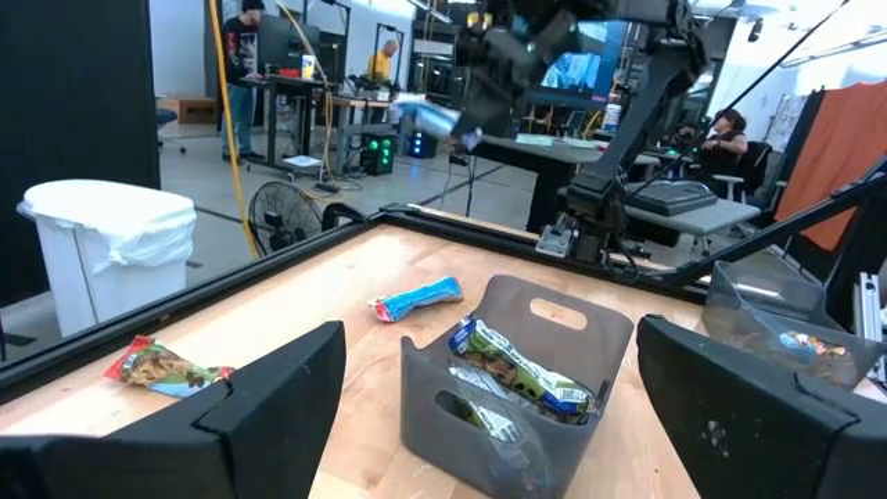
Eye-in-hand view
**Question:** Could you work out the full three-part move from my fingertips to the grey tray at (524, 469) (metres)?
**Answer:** 0.038 m right / 0.168 m down / 0.123 m forward

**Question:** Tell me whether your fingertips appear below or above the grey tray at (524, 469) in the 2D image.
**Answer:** above

